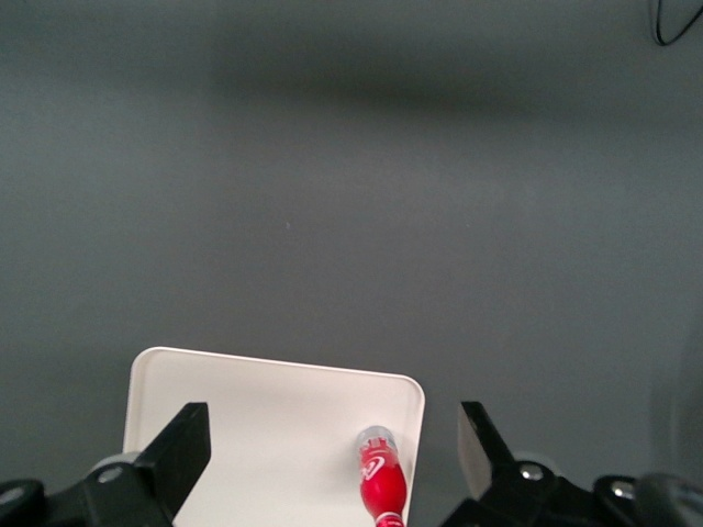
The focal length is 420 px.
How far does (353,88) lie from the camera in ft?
1.745

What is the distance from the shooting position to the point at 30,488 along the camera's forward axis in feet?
0.328

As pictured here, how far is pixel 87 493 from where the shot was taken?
92mm

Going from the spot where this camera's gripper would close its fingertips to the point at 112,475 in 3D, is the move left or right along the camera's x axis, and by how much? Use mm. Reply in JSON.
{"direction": "left", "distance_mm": 48}

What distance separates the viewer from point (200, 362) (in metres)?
0.531

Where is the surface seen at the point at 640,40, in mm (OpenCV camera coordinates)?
(366, -289, 539)

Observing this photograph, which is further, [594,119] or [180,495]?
[594,119]

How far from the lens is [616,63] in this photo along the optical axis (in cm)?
54.0

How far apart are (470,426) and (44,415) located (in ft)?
1.986

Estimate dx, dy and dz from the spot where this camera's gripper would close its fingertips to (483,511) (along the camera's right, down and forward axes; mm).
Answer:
(33, -7, -77)

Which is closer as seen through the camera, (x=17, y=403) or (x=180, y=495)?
(x=180, y=495)

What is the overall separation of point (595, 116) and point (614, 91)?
0.132 ft

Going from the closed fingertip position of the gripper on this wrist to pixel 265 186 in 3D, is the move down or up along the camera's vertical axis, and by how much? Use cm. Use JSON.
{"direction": "up", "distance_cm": 15.2}

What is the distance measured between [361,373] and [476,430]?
438 mm

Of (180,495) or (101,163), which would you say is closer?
(180,495)

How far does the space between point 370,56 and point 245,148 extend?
196 millimetres

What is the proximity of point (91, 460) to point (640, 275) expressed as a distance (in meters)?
0.754

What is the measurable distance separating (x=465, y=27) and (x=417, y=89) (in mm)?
98

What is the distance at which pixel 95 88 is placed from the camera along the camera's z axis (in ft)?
1.704

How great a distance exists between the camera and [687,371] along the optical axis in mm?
562

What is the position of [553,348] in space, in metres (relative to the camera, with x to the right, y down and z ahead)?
(0.257, 0.111, 0.551)

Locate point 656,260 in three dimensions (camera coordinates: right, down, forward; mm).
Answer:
(396, -5, 554)

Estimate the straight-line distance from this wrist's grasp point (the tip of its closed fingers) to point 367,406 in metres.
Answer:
0.413

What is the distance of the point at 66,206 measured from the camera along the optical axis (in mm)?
527

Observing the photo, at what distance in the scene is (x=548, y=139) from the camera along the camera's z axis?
1.781ft
